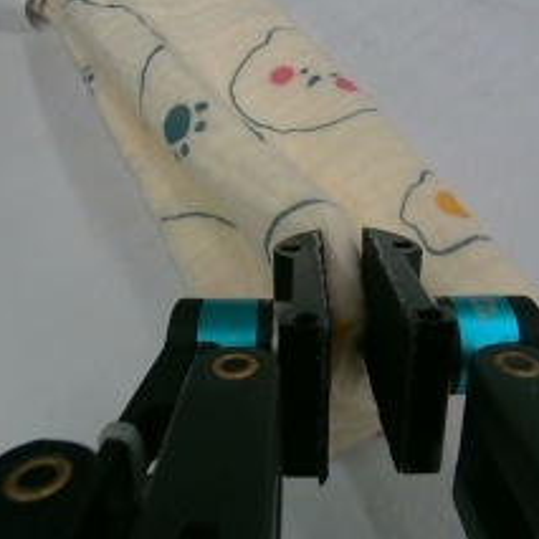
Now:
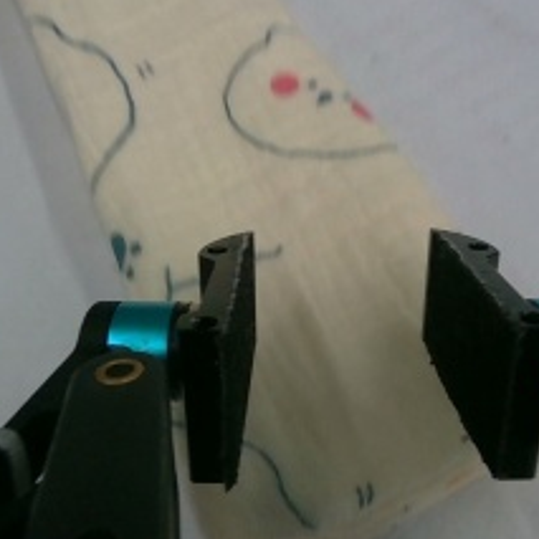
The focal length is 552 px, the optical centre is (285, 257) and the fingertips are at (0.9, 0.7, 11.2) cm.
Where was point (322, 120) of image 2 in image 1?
[311, 98]
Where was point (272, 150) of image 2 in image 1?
[269, 128]
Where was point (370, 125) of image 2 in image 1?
[358, 95]
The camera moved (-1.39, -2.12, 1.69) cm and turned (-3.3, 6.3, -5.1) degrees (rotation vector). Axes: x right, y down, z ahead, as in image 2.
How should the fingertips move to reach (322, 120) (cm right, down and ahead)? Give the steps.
Same point in image 1: (311, 98)
Lens distortion: small
Corrected for the turn = (311, 98) rotated by (3.3, -6.3, 5.1) degrees = (266, 63)
Shift in y = 63 - 120 = -57 px
Pixels from centre = 63 - 257 = -194 px
Depth = (focal length × move down - pixels from centre × move ahead) / shift = (552 × (-2.12) - (-194) × 1.69) / (-57) = (-1170.24 - (-327.86)) / (-57) = -842.38 / (-57) = 14.8 cm
Right of the camera = (x - centre x) × depth / focal length = (322 - 285) × 14.8 / 552 = 1.0 cm
Down from the camera = (y - centre y) × depth / focal length = (120 - 257) × 14.8 / 552 = -3.7 cm
From the fingertips = (right, down, depth) - fingertips = (1.0, -3.7, 14.8) - (0.9, 0.7, 11.2) = (0.1, -4.4, 3.6) cm
Would the fingertips close on that exact spot? no
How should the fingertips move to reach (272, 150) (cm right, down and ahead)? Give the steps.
Same point in image 1: (269, 128)
Lens distortion: small
Corrected for the turn = (269, 128) rotated by (3.3, -6.3, 5.1) degrees = (220, 89)
Shift in y = 89 - 150 = -61 px
Pixels from centre = 89 - 257 = -168 px
Depth = (focal length × move down - pixels from centre × move ahead) / shift = (552 × (-2.12) - (-168) × 1.69) / (-61) = (-1170.24 - (-283.92)) / (-61) = -886.32 / (-61) = 14.5 cm
Right of the camera = (x - centre x) × depth / focal length = (272 - 285) × 14.5 / 552 = -0.3 cm
Down from the camera = (y - centre y) × depth / focal length = (150 - 257) × 14.5 / 552 = -2.8 cm
From the fingertips = (right, down, depth) - fingertips = (-0.3, -2.8, 14.5) - (0.9, 0.7, 11.2) = (-1.2, -3.5, 3.3) cm
Would the fingertips close on that exact spot? no
